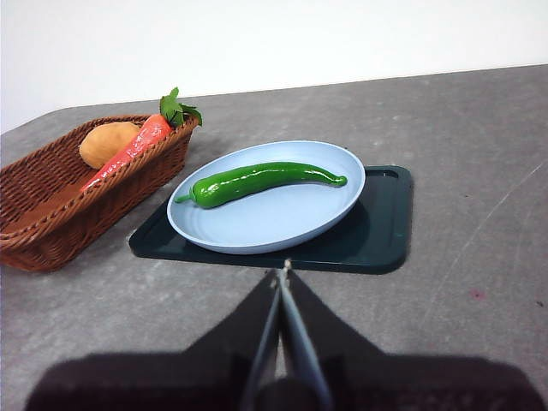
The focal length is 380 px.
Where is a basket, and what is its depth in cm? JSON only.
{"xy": [50, 220], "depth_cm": 33.6}
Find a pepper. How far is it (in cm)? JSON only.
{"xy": [223, 187], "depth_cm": 40.4}
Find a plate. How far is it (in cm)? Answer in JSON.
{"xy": [276, 218], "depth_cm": 38.0}
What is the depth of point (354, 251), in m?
0.32
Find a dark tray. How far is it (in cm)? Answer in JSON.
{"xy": [368, 241], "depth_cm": 33.0}
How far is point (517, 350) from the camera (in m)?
0.23
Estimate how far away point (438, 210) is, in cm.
35.4
